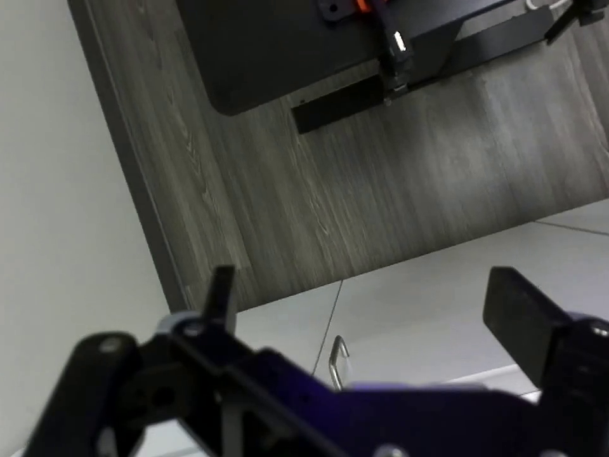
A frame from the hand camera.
Guess how far the bar handle is from the lens. Answer in cm.
49.7cm
What is the distance between the floor at x=434, y=171 and the surface at x=526, y=304, measured point to point (cm)?
124.9cm
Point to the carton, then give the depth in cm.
Not visible
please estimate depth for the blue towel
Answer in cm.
Not visible
